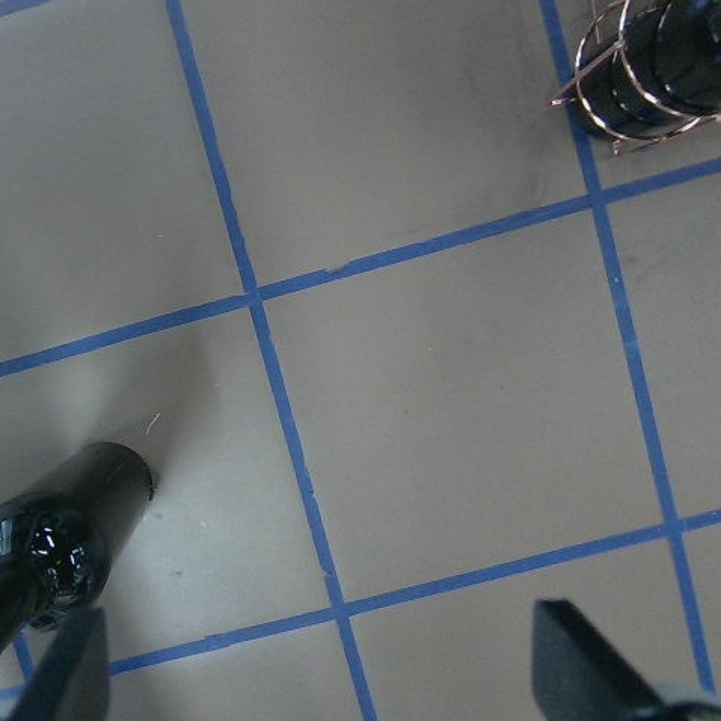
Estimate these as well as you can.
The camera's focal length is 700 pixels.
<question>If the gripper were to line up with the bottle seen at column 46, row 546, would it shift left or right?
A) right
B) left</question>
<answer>B</answer>
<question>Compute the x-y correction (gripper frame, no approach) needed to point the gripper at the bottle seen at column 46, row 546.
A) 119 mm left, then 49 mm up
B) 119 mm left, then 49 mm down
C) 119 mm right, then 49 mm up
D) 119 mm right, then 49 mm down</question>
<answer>B</answer>
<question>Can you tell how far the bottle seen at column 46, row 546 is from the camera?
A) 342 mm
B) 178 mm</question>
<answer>A</answer>
